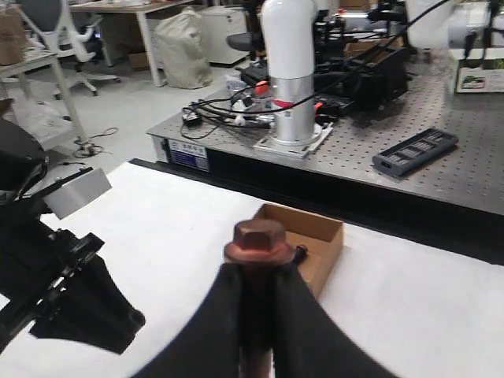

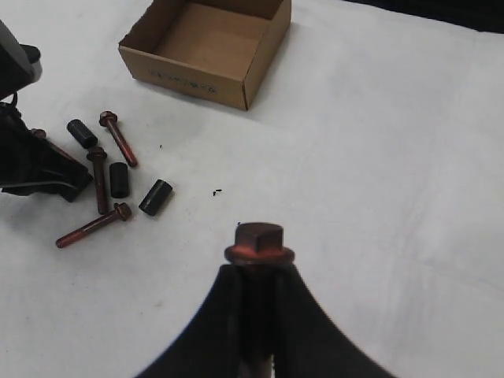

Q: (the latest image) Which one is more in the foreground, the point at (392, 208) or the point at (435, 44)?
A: The point at (392, 208)
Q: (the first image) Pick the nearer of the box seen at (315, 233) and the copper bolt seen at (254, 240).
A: The copper bolt
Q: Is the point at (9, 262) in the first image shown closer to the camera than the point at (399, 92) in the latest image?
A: Yes
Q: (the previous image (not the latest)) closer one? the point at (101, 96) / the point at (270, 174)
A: The point at (270, 174)
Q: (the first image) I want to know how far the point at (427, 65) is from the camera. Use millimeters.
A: 1181 millimetres
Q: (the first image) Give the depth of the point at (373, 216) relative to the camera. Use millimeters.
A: 724 millimetres
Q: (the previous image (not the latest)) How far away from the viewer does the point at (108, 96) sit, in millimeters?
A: 3219 millimetres
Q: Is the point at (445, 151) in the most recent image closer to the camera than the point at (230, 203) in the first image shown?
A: Yes
